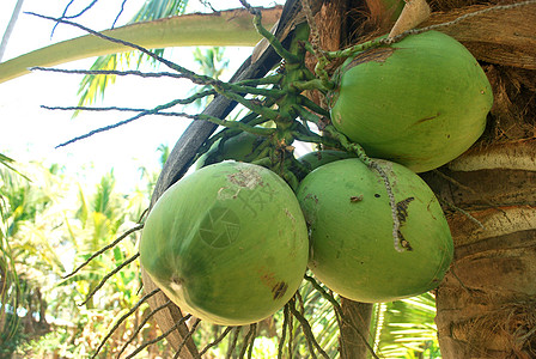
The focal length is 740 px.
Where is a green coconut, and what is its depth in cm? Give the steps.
Position in the image: (226, 243)
Edge pixels: (140, 247), (308, 239)
Apparent size = sqrt((308 - 140)**2 + (247 - 239)**2) = 168 px
Real size ~ 17.1 cm
Depth = focal length * real size / apparent size = 740 * 17.1 / 168 = 75.3 cm
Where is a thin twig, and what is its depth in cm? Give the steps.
Position in the image: (174, 115)
Edge pixels: (56, 146), (274, 129)
Apparent size = sqrt((274 - 56)**2 + (146 - 129)**2) = 219 px
Real size ~ 26.5 cm
Depth = focal length * real size / apparent size = 740 * 26.5 / 219 = 89.5 cm
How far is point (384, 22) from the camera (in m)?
0.968
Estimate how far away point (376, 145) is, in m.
0.868
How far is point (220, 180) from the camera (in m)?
0.779
